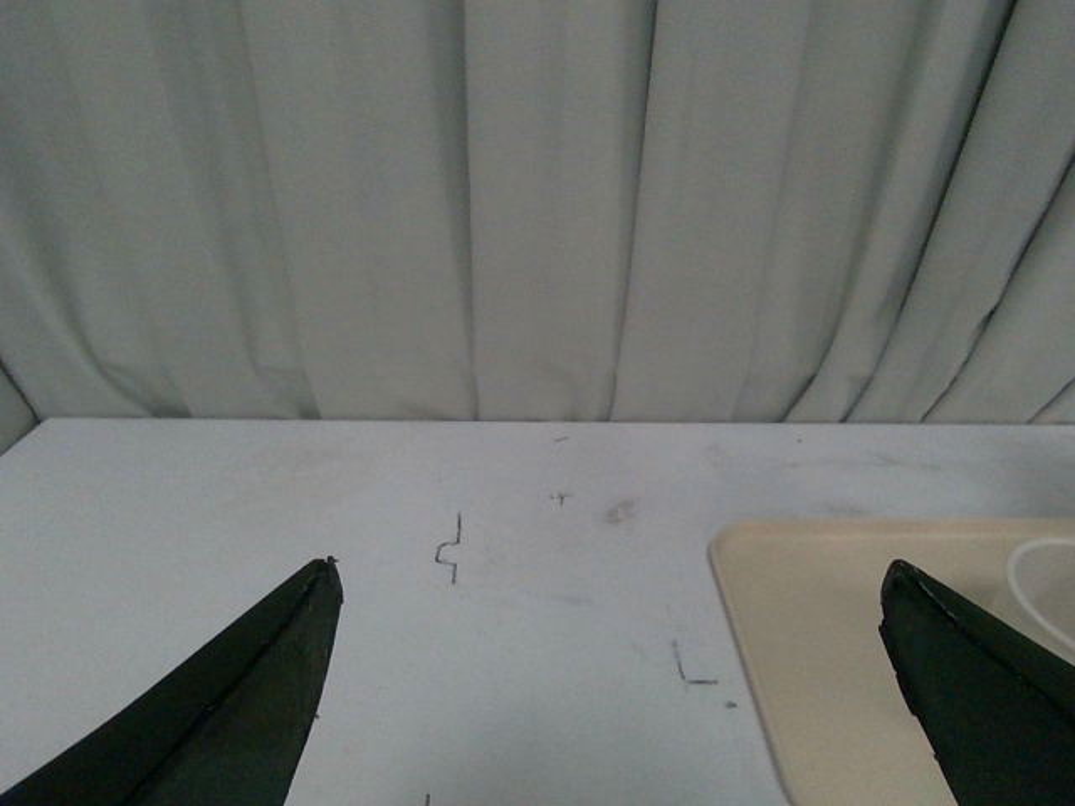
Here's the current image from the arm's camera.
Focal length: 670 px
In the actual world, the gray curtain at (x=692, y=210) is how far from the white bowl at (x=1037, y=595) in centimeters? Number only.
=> 31.7
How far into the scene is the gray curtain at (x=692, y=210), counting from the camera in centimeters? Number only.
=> 48.1
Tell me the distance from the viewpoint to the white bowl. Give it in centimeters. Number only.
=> 36.6
